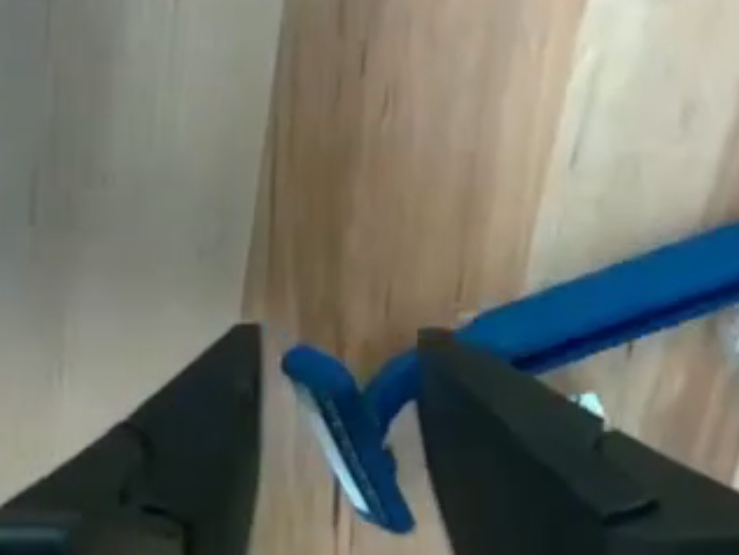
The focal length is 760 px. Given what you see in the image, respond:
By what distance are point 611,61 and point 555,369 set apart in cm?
4.9

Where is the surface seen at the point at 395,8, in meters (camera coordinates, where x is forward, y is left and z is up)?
(0.109, -0.003, 0.039)

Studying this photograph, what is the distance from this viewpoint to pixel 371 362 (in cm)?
12.4

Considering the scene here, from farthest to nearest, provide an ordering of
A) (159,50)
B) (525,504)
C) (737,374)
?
1. (737,374)
2. (159,50)
3. (525,504)

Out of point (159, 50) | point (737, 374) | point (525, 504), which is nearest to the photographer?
point (525, 504)

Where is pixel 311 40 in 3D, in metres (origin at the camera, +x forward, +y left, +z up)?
(0.109, 0.009, 0.035)

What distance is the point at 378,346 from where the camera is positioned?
0.123 meters

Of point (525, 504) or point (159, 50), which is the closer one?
point (525, 504)

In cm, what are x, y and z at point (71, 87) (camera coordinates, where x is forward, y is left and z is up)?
(10.6, 4.4, 2.8)

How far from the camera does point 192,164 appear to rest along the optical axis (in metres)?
0.112

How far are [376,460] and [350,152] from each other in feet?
0.165

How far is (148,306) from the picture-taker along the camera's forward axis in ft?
0.383

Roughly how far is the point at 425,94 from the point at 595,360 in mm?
52

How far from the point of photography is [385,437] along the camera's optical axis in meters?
0.127

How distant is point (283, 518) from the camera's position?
0.130 metres

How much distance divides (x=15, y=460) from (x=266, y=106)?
0.237ft

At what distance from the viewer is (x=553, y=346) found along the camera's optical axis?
123 mm

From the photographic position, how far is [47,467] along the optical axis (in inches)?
4.82

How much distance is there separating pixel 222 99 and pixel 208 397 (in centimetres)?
4.9

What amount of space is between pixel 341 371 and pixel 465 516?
37 millimetres

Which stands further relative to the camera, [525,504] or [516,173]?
[516,173]

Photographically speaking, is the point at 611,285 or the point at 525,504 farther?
the point at 611,285

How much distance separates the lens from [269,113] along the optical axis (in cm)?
11.1
